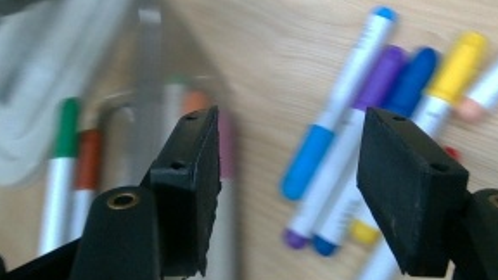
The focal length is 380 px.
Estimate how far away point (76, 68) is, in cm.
32.8
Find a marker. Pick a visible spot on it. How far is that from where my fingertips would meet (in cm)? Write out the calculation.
Where the fingertips would meet: at (283, 144), depth ≈ 11.2 cm
Marker: at (377, 30), depth ≈ 23.5 cm
Ahead = object depth - fingertip depth = 23.5 - 11.2 = 12.3 cm
Right of the fingertips ≈ 6.9 cm
Down from the fingertips ≈ -6.4 cm
Straight-line distance = sqrt(ahead^2 + right^2 + down^2) = sqrt(12.3^2 + 6.9^2 + (-6.4)^2) = 15.5 cm
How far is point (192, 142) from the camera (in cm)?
8.7
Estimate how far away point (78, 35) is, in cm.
34.0
